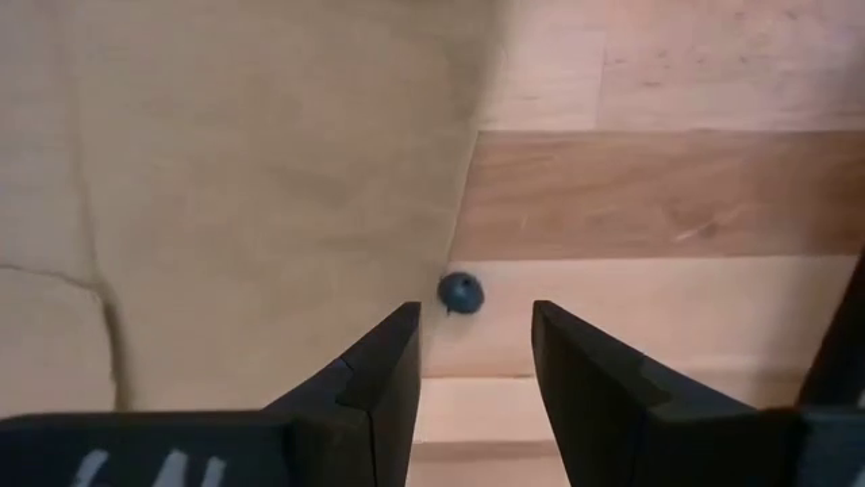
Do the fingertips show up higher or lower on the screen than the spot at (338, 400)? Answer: Higher.
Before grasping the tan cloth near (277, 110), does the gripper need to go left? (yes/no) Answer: Yes.
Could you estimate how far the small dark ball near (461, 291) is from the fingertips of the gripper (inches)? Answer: Around 1.5 in.
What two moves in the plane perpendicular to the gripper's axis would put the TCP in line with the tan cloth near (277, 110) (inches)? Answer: Left: 2.3 in, up: 1.9 in.
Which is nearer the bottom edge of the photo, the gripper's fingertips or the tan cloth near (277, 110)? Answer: The gripper's fingertips.
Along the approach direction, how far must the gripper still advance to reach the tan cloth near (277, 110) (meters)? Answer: Around 0.037 m.
